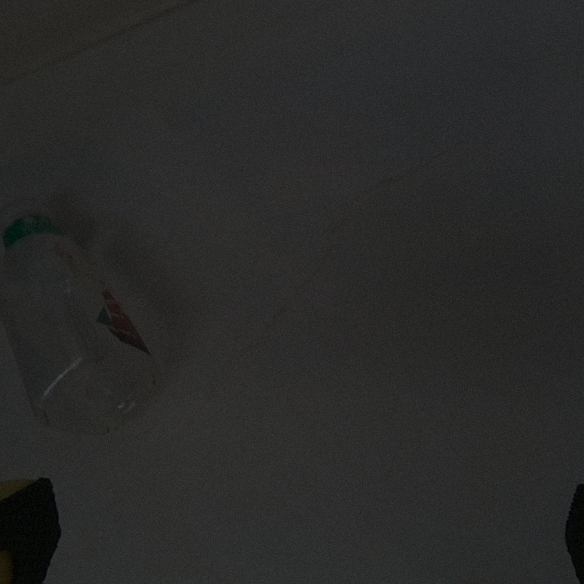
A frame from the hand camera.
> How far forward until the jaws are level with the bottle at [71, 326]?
Measured along the approach axis, the fingertips are short of the bottle at [71, 326] by 18.5 cm.
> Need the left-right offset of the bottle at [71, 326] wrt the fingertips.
The horizontal offset in the image from the tool tip to the bottle at [71, 326] is 13.1 cm to the left.
